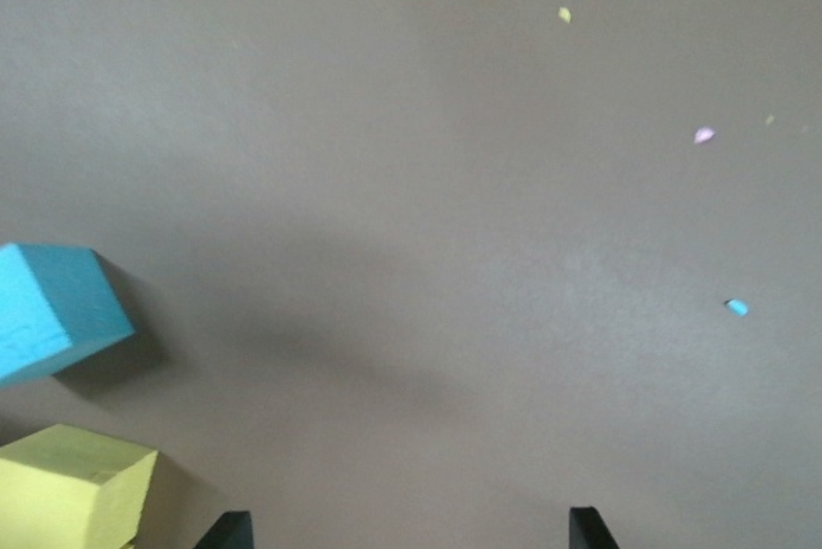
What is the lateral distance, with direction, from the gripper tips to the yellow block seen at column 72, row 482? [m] 0.185 m left
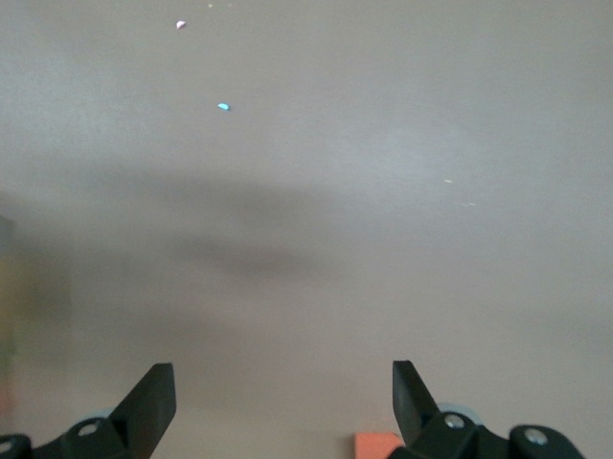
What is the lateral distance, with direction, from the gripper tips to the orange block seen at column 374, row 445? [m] 0.100 m right
